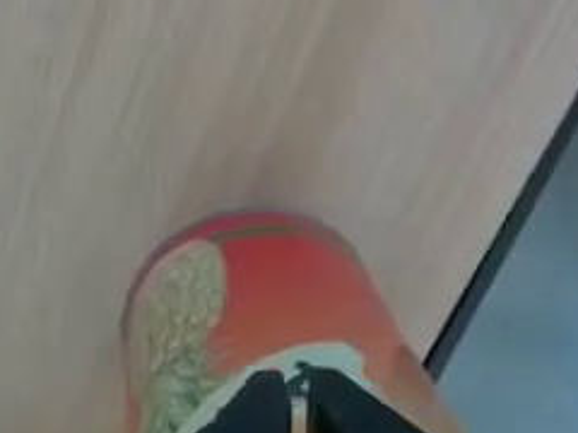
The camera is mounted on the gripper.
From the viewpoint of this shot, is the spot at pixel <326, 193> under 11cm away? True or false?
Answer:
false
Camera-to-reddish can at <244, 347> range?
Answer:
roughly 14.1cm
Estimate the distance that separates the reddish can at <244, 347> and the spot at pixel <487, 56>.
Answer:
roughly 9.4cm
